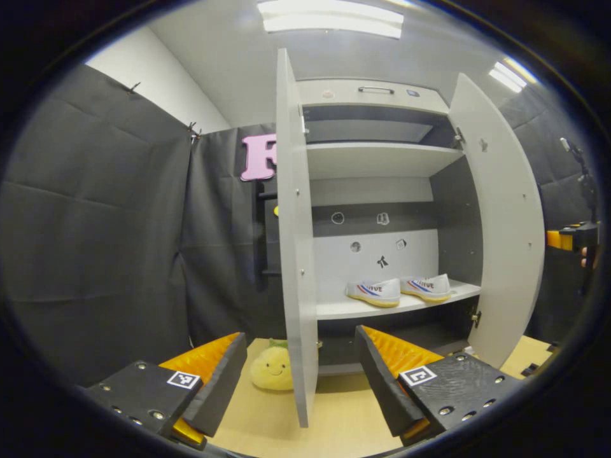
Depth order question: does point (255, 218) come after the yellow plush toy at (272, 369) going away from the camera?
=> yes
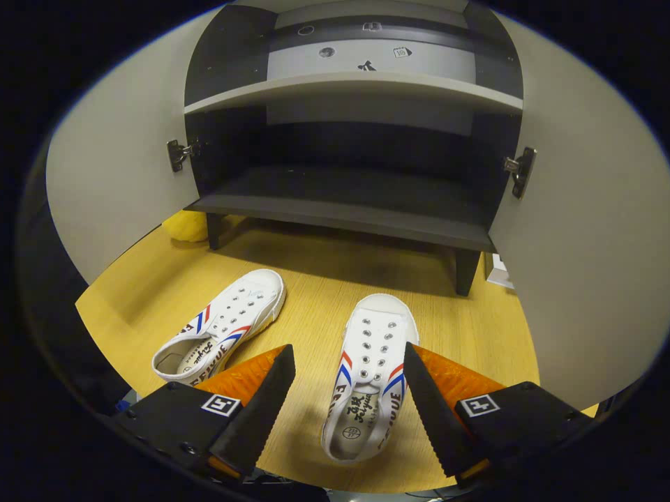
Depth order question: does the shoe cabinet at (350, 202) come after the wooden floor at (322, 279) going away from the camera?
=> no
